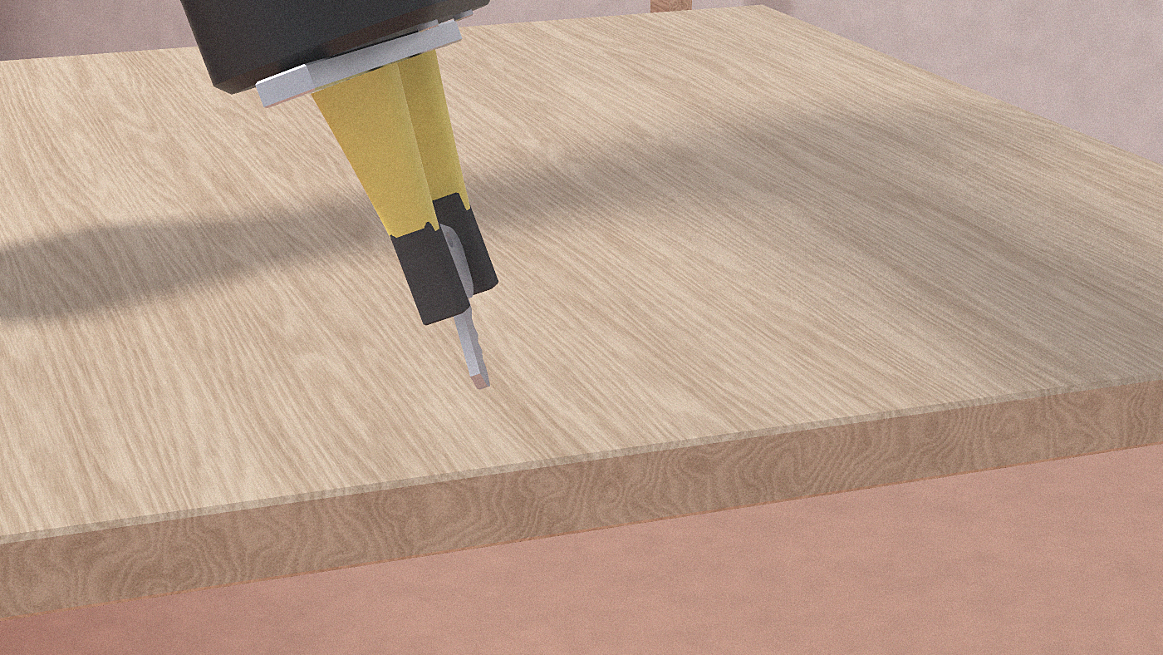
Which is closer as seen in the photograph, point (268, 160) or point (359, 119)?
point (359, 119)

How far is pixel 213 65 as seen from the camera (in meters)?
0.495

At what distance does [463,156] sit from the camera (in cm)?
115.4

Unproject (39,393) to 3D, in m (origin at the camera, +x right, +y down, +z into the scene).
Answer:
(-0.200, 0.024, 0.817)

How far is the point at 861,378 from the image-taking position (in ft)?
2.705

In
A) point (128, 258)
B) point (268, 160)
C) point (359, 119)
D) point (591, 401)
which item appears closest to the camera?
point (359, 119)

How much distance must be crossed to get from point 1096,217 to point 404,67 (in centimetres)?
56.5

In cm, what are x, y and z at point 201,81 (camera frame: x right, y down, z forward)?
(-23.0, -14.9, 133.7)

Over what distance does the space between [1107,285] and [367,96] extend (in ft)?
1.647

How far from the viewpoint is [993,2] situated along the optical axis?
12.993ft

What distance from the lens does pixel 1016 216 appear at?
103.5 centimetres

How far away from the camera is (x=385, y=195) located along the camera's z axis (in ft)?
1.700

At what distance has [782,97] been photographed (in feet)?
4.205

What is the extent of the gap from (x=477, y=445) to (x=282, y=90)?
1.010 feet

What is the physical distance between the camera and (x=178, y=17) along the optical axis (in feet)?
16.357

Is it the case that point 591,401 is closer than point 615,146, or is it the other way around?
point 591,401

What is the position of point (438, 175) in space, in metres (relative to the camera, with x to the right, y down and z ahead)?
(-0.036, -0.038, 0.548)

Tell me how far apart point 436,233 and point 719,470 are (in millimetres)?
275

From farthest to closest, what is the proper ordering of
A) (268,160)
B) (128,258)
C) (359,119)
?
(268,160) → (128,258) → (359,119)

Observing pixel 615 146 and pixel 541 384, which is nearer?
pixel 541 384

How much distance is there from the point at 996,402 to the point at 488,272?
310mm

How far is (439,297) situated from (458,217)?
3.4 centimetres

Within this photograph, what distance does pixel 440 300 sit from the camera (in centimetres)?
52.2
